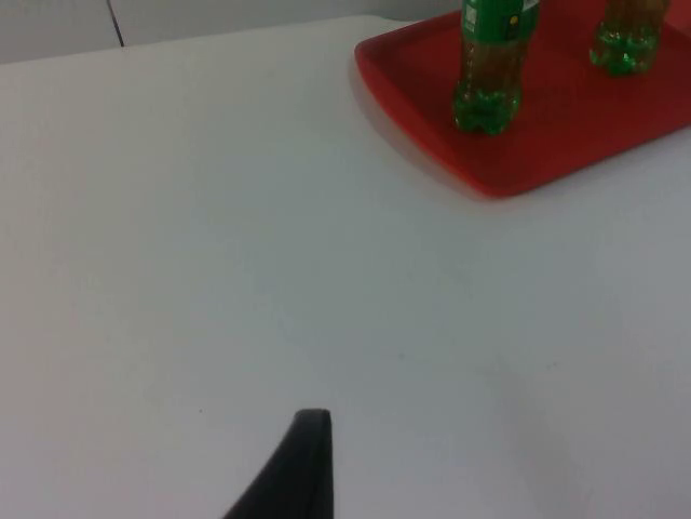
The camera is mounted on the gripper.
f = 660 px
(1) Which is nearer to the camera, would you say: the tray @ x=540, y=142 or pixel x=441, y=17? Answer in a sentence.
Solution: Weighing the tray @ x=540, y=142 against pixel x=441, y=17 for camera distance, the nearer is the tray @ x=540, y=142.
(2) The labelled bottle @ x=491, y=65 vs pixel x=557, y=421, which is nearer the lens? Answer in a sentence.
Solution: In this photo, of the labelled bottle @ x=491, y=65 and pixel x=557, y=421, the one closer to the camera is pixel x=557, y=421.
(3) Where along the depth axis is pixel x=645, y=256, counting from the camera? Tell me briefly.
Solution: Pixel x=645, y=256 sits 20.4 in from the camera.
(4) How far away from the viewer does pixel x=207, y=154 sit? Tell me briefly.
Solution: Looking through the camera, pixel x=207, y=154 is about 24.0 in away.
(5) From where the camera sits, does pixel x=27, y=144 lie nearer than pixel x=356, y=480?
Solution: No
